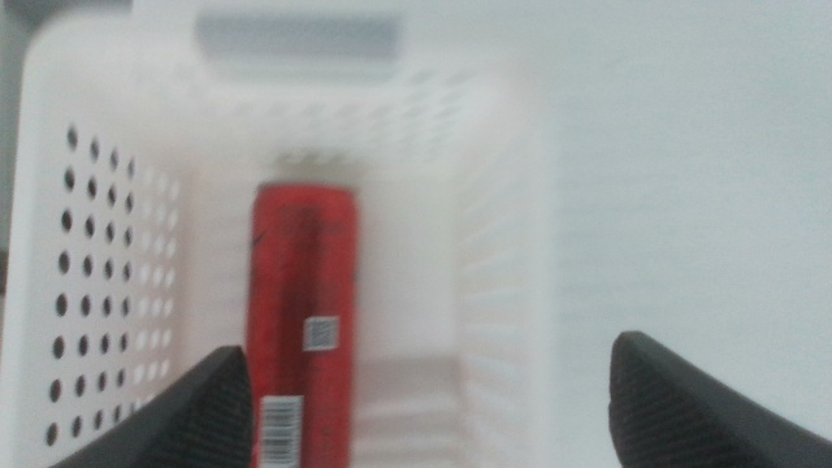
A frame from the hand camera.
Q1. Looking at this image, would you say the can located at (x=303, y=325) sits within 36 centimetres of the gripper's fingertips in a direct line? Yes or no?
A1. yes

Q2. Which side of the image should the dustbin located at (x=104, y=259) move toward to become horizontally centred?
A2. right

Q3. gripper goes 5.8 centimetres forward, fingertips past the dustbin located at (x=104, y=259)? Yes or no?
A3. no

